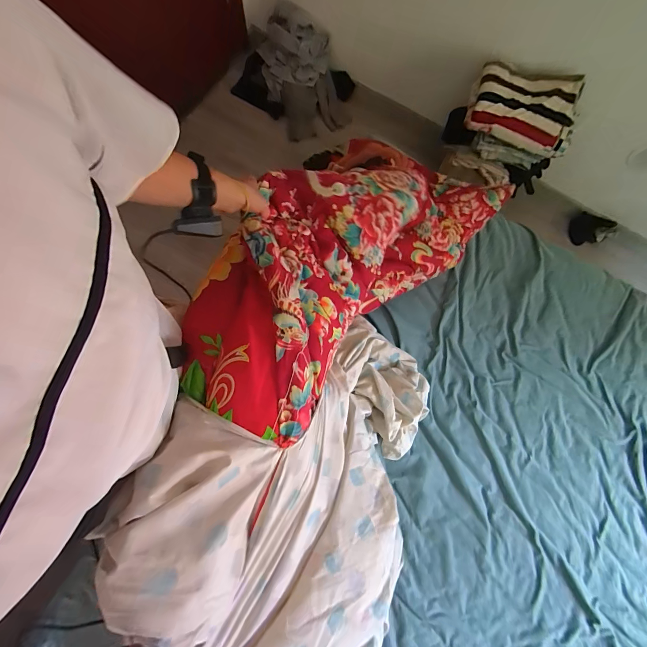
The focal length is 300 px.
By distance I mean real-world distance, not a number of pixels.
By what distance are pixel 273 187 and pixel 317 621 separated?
2.327 feet

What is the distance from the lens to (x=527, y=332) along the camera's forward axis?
2.748ft

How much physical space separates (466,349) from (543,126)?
796 millimetres

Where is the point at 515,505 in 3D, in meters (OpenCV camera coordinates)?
(0.469, 0.443, 0.740)

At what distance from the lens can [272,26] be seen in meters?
1.211

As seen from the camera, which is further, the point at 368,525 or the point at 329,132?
the point at 329,132

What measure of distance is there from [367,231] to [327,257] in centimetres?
9.1

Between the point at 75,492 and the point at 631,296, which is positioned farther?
the point at 631,296

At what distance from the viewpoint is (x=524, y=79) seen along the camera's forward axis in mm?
1024

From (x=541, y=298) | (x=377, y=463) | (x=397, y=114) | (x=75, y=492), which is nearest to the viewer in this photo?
(x=75, y=492)

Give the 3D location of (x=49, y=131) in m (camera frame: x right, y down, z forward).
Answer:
(-0.144, -0.101, 0.160)

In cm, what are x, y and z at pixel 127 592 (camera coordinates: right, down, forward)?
(-22.5, 30.8, 34.8)

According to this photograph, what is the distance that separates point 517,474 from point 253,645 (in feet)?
2.210

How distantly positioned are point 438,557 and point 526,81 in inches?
57.75

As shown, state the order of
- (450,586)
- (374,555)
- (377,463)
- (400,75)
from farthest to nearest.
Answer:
(400,75)
(450,586)
(377,463)
(374,555)

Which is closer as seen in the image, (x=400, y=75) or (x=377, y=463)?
(x=377, y=463)

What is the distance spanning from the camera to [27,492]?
0.177 meters

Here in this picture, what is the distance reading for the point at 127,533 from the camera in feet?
1.218

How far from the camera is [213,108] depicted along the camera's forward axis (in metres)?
1.438

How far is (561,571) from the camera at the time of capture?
0.705 metres

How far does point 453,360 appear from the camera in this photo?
2.695 ft

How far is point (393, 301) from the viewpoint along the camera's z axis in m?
0.852

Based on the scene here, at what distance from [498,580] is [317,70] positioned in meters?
1.812
